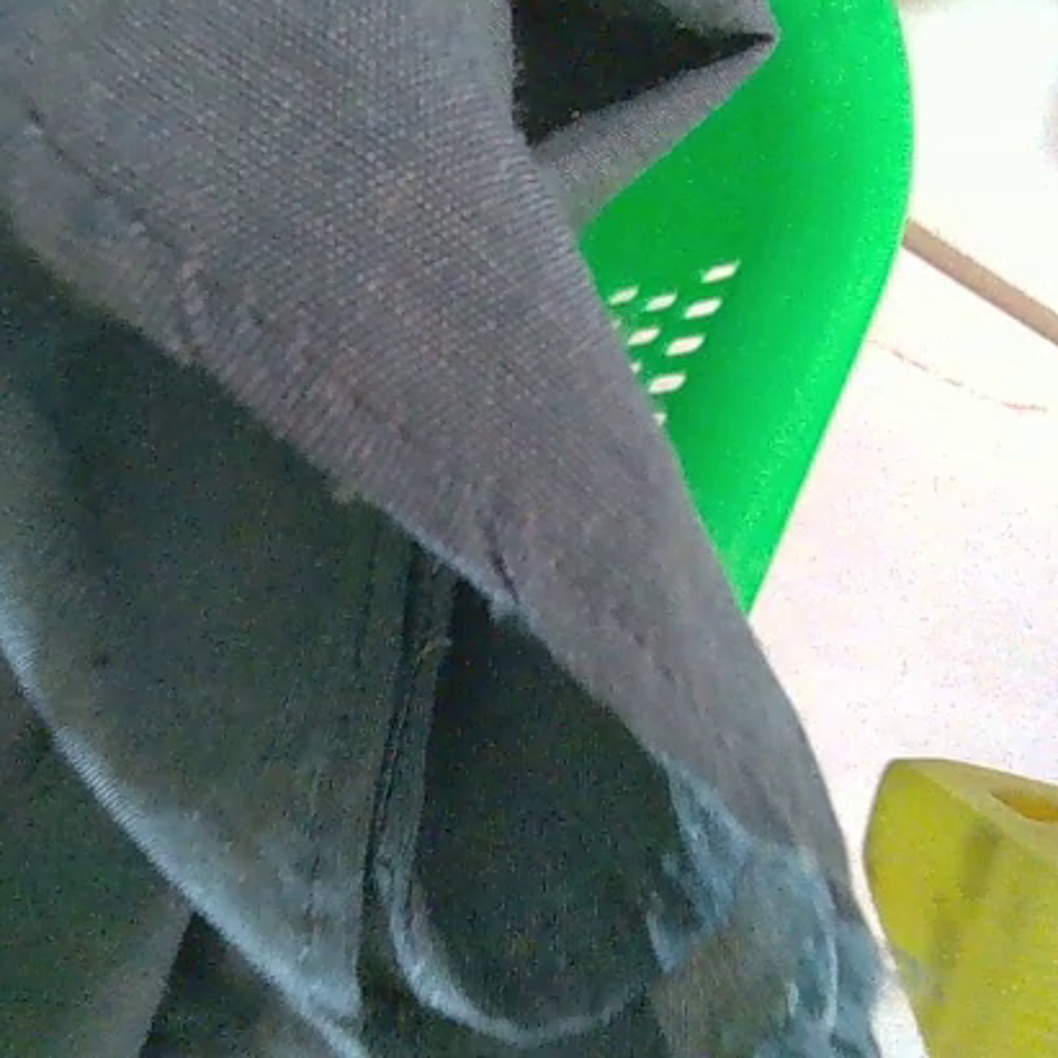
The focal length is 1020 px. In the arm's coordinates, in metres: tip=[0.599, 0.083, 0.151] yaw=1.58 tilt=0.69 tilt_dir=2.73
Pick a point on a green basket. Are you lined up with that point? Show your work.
Green basket: pixel (822, 209)
Spot straight below the gripper: (210, 705)
Offset right in the image ≈ 0.079 m
Offset up in the image ≈ 0.079 m
Image right, in the arm's axes = (cos(yaw), sin(yaw)) = (cos(1.58), sin(1.58)) = (-0.009, 1.000)
Image up, in the arm's axes = (-sin(yaw), cos(yaw)) = (-1.000, -0.009)
Move = offset right * image right + offset up * image up = 0.079 * (-0.009, 1.000) + 0.079 * (-1.000, -0.009) = (-0.080, 0.078) m
Target = tip + move = (0.599, 0.083) + (-0.080, 0.078) = (0.519, 0.161) m
Length of the move = sqrt((-0.080)^2 + 0.078^2) = 0.112 m
Lined up (within 0.02 m)? 0.112 >= 0.02, so no
